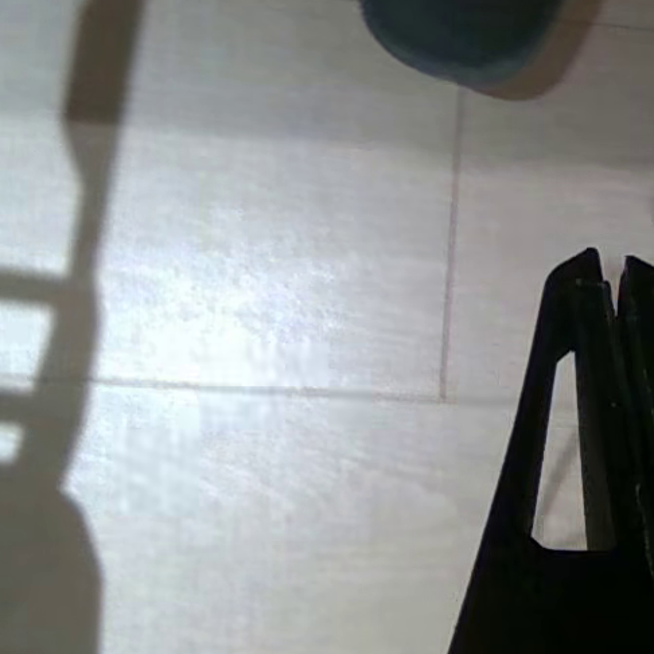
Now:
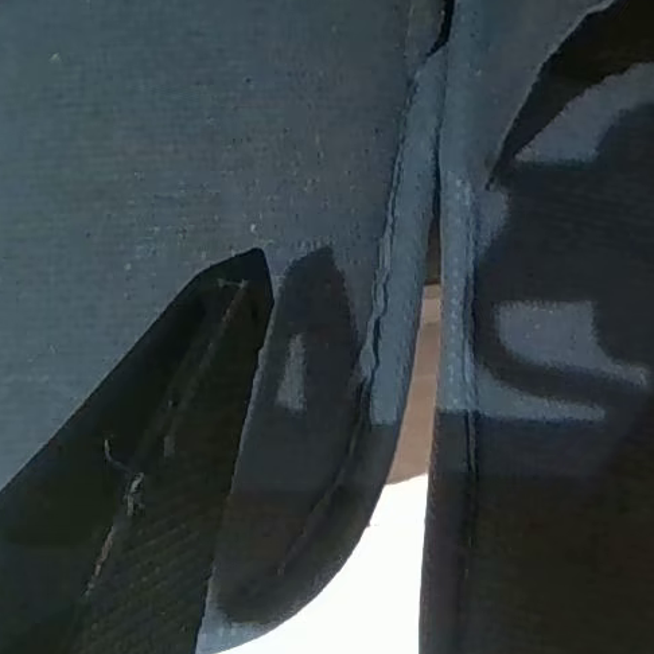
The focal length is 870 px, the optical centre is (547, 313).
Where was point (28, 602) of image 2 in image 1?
on the gripper
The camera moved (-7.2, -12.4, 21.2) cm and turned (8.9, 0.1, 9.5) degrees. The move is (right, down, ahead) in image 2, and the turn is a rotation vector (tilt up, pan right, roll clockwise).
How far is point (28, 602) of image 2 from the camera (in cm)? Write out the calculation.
Same point in image 1: it moves with the camera, so can't triangulate
Depth ≈ 6.7 cm
